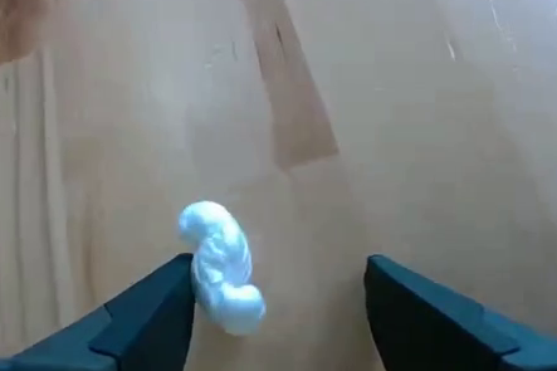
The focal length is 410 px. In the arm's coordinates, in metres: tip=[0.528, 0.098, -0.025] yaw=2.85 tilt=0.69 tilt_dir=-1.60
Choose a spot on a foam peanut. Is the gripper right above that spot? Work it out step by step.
Foam peanut: at (220, 283)
Going straight down, the gripper lands at: (294, 278)
Error right in the image ≈ -0.018 m
Error up in the image ≈ -0.002 m
Image right, in the arm's axes = (cos(yaw), sin(yaw)) = (cos(2.85), sin(2.85)) = (-0.958, 0.287)
Image up, in the arm's axes = (-sin(yaw), cos(yaw)) = (-0.287, -0.958)
Move = error right × image right + error up × image up = -0.018 × (-0.958, 0.287) + (-0.002) × (-0.287, -0.958) = (0.018, -0.003) m
Goal = tip + move = (0.528, 0.098) + (0.018, -0.003) = (0.546, 0.095) m
Distance to move = √(0.018² + (-0.003)²) = 0.018 m
Lined up (within 0.02 m)? 0.018 < 0.02, so yes
